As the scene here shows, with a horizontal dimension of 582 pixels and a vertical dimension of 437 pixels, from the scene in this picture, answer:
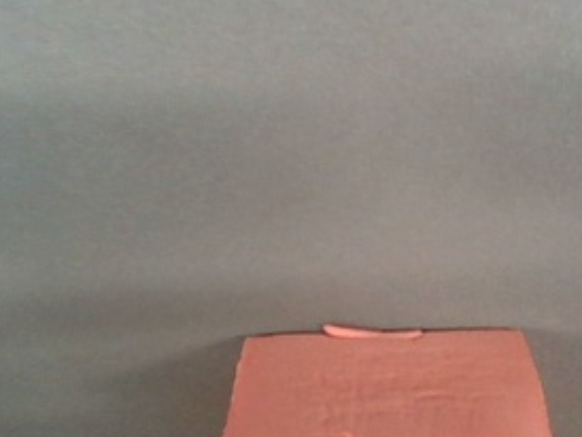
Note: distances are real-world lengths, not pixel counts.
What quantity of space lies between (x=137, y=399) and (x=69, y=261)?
35mm

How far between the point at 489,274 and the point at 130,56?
0.296 feet

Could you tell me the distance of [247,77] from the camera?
0.18 meters

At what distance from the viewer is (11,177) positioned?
189mm

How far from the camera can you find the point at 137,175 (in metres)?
0.19

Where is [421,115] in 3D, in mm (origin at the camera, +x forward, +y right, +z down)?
(176, 28, -22)

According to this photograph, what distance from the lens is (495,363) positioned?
0.547 ft

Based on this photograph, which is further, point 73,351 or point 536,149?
point 73,351

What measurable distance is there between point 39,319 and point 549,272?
114 millimetres

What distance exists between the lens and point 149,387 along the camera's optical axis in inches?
7.70

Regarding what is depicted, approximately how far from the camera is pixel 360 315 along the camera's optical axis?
18.6 centimetres

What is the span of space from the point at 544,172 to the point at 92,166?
0.10 meters

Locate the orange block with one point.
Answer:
[379,421]

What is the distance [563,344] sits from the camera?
18.2 centimetres

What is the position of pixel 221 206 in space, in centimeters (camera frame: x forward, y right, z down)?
(18.5, -1.4, -0.3)

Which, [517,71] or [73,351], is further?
[73,351]

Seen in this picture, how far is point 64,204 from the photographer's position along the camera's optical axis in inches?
7.44
